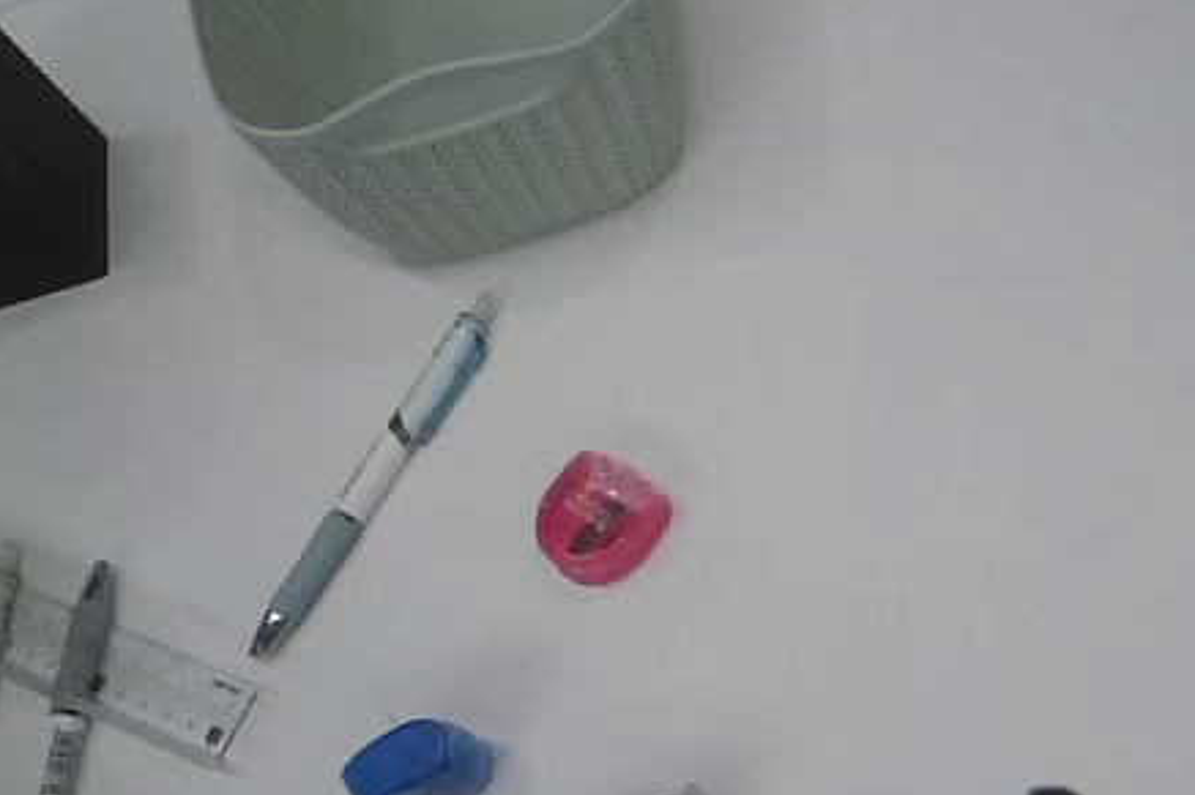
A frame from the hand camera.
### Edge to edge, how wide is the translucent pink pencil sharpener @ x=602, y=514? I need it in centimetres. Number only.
3.8

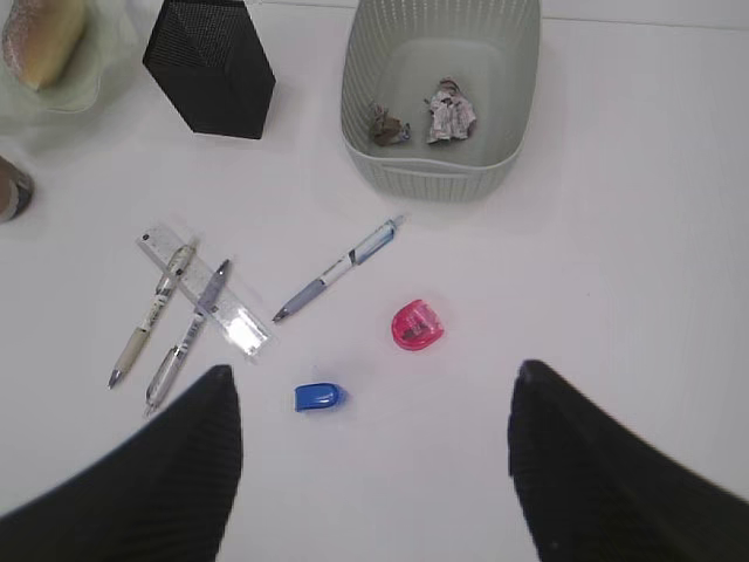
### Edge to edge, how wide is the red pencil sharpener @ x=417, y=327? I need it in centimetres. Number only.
4.0

